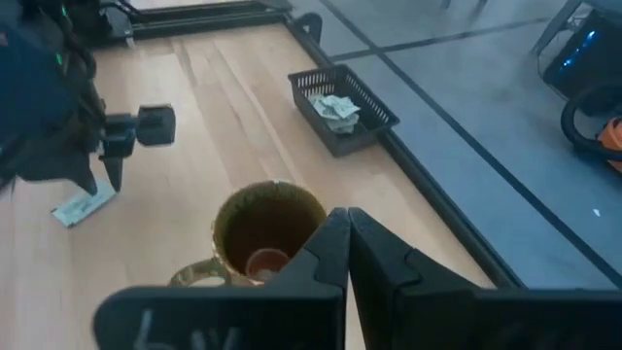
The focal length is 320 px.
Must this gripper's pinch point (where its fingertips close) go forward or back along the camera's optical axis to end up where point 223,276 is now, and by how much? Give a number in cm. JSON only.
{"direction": "forward", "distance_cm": 14.6}

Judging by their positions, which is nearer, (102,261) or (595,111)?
(102,261)

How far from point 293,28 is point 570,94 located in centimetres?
254.8

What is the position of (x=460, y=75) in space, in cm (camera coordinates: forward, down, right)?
(229.3, -70.7, 110.3)

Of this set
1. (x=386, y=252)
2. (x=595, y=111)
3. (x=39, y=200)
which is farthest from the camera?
(x=595, y=111)

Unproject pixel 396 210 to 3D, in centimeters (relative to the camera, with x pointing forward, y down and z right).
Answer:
(42.8, 5.2, 11.8)

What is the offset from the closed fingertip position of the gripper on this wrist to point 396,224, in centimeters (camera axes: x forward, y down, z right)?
(30.6, 5.0, 10.3)

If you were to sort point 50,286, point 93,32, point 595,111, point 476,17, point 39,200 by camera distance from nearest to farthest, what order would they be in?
point 50,286 < point 39,200 < point 93,32 < point 595,111 < point 476,17

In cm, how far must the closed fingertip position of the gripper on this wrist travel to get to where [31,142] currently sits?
25.6

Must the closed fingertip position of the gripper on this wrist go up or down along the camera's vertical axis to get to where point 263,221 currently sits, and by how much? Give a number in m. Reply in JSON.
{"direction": "down", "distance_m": 0.031}

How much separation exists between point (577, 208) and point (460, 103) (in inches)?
34.76

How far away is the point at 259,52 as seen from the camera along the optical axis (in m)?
0.613

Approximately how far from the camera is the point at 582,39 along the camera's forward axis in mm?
2222

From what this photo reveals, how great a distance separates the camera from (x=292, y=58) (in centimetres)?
61.7

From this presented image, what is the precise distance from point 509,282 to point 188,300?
0.434m

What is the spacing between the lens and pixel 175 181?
1.343ft

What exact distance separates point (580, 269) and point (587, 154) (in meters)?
0.893

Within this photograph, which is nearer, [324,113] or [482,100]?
[324,113]

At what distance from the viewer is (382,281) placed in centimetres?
6.6

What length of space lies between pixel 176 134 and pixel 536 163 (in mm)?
2023

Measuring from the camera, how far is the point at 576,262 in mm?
1425

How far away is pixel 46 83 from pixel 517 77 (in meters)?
2.878

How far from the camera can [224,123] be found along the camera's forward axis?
0.484 m

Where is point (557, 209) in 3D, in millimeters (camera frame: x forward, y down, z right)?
(1612, 194, 1282)

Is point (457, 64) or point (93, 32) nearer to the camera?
point (93, 32)

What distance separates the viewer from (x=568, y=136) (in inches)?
74.51

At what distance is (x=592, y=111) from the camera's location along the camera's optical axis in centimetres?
207.2
